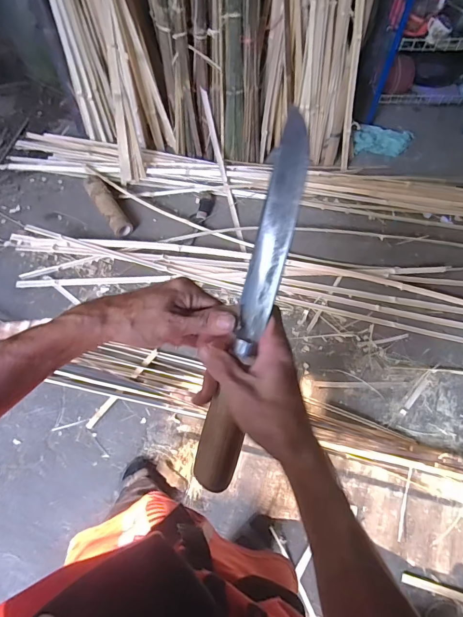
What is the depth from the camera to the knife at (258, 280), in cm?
29.2
